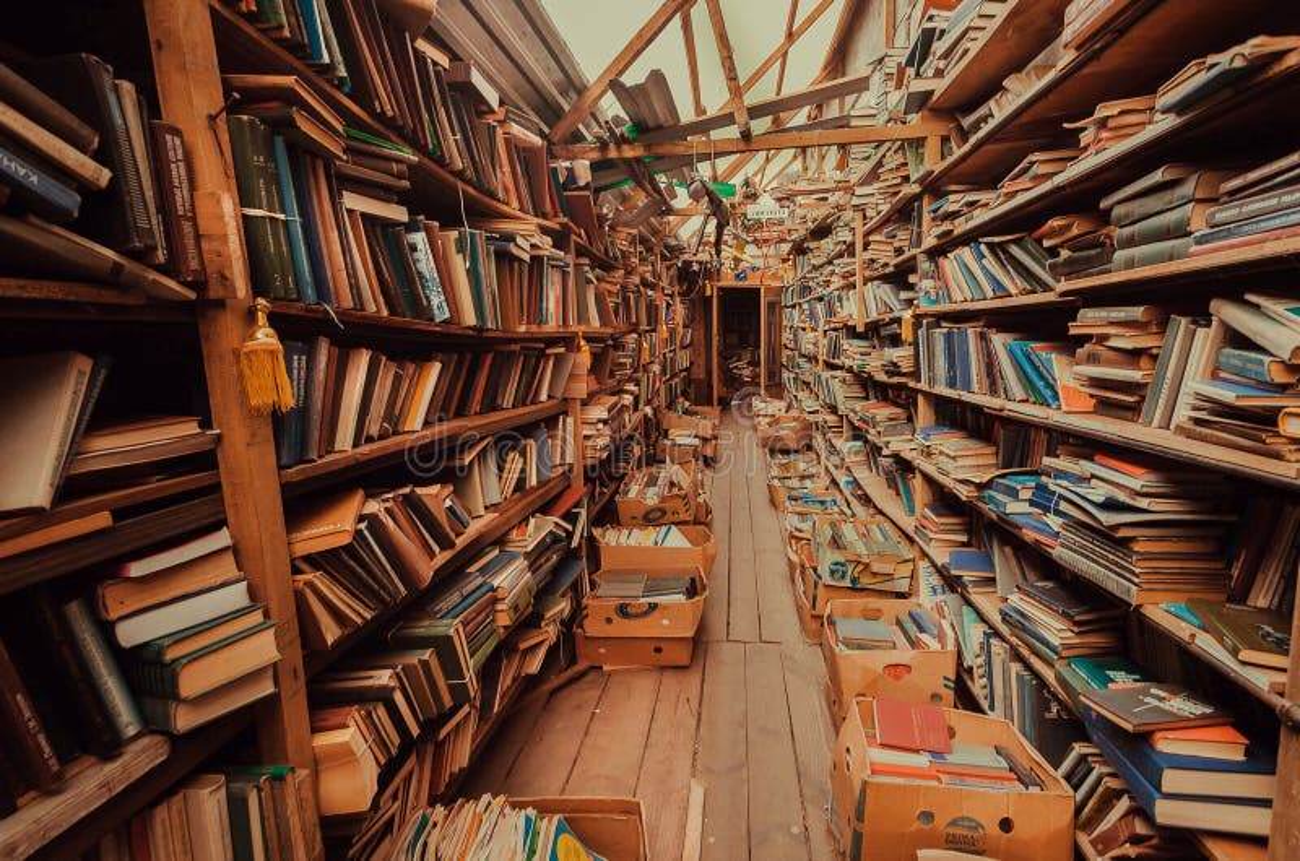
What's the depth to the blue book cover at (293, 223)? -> 845 millimeters
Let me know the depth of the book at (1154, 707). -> 901 millimeters
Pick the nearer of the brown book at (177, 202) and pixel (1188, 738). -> the brown book at (177, 202)
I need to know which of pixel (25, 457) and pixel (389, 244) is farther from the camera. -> pixel (389, 244)
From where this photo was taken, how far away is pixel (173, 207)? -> 701 millimeters
